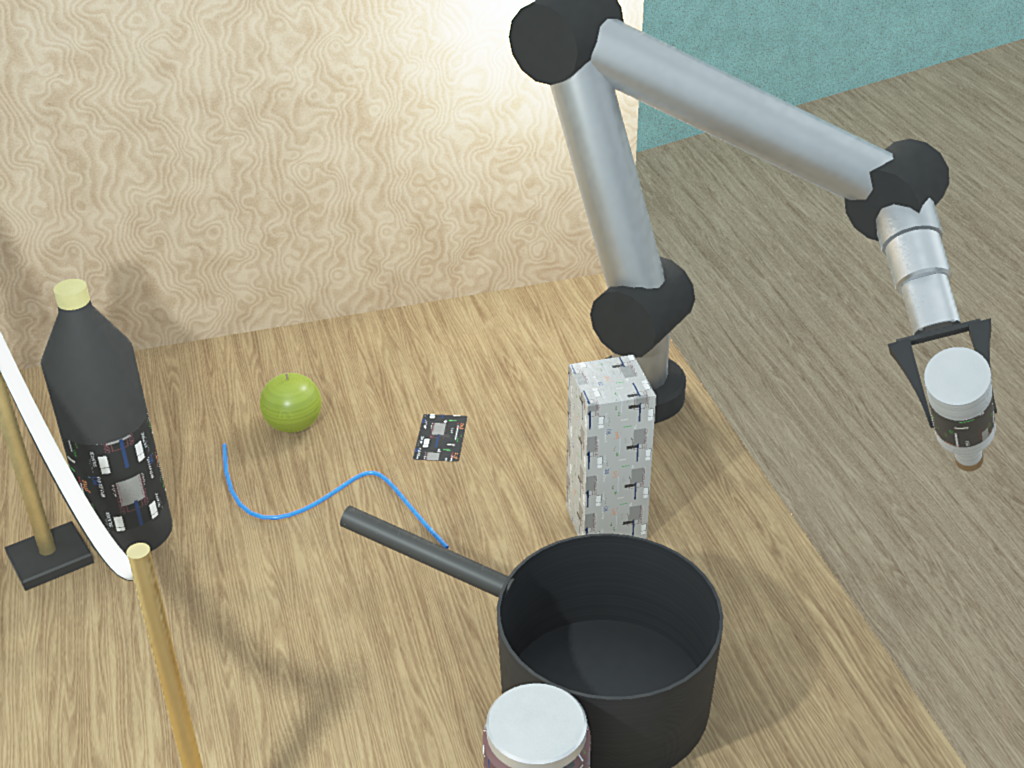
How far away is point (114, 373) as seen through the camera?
49.26 inches

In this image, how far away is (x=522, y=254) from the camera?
1772 mm

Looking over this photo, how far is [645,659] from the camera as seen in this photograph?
124.8cm

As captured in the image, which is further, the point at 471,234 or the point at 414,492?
the point at 471,234

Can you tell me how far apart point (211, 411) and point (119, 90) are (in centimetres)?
39.0

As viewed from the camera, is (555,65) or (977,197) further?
(977,197)

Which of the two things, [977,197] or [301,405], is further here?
[977,197]

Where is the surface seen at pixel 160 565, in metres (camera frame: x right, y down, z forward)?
(-0.370, 0.191, 1.367)

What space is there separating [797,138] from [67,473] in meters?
0.827

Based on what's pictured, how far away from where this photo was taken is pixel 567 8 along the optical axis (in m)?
1.329

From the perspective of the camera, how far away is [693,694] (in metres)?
1.107

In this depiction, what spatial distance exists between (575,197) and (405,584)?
0.641m

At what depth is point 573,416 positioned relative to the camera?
1329mm

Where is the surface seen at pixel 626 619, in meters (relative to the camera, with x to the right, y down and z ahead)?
(0.113, 0.233, 1.285)

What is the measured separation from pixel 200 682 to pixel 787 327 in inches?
92.57

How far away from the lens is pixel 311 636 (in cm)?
128.3

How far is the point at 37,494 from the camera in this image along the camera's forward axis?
4.325ft
